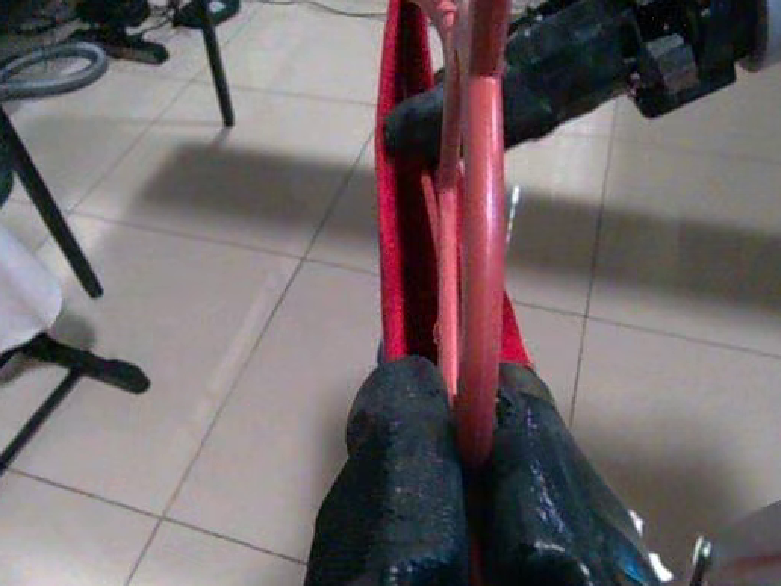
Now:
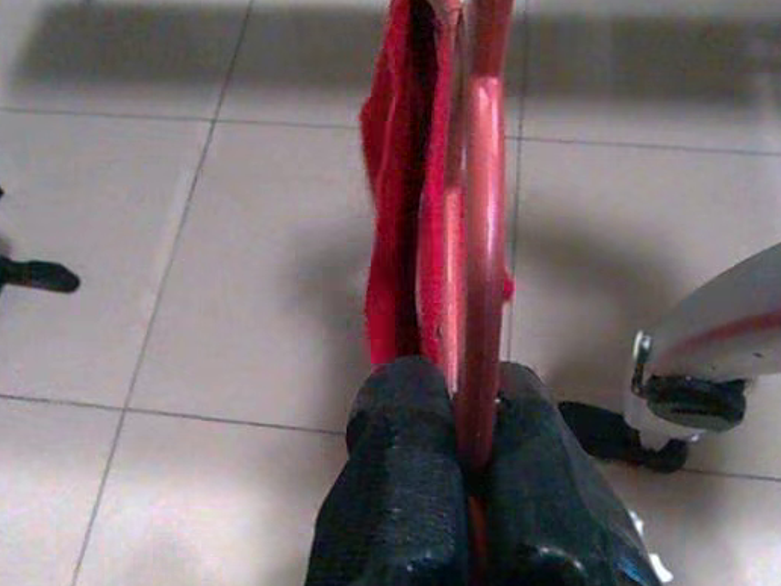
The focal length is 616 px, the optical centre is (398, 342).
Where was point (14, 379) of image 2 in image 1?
[66, 468]
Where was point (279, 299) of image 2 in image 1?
[331, 433]
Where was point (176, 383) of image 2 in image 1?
[216, 500]
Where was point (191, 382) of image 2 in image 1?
[231, 501]
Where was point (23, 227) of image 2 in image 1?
[112, 327]
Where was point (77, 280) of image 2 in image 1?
[147, 383]
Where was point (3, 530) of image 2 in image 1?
out of view
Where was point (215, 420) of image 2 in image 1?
[246, 544]
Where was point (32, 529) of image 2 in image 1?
out of view
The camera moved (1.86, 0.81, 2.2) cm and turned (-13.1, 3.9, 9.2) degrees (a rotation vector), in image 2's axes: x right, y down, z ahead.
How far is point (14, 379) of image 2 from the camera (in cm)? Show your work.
Match in image 1: (66, 468)
Lens distortion: small
Corrected for the turn = (66, 468) rotated by (13.1, -3.9, -9.2) degrees = (35, 383)
Parallax in x = 35 - 14 = 21 px
Pixels from centre = 35 - 398 = -363 px
Depth = (focal length × move right - pixels from centre × move ahead) / parallax = (616 × 1.86 - (-363) × 2.2) / 21 = (1145.76 - (-798.6)) / 21 = 1944.36 / 21 = 92.6 cm
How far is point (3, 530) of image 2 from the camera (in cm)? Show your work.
Match in image 1: out of view, so can't triangulate
Estimated depth ≈ 83.6 cm
